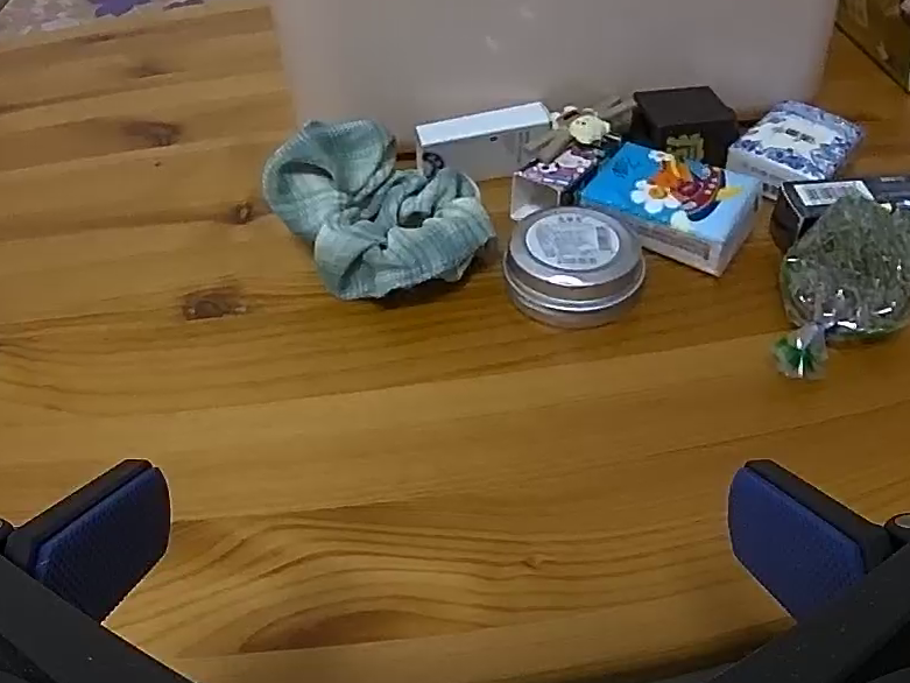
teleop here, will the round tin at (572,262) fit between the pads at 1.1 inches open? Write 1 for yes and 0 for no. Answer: 0
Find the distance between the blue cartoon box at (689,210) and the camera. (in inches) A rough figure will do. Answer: around 13 inches
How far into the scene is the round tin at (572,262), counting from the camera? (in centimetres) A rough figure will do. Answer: around 31 centimetres
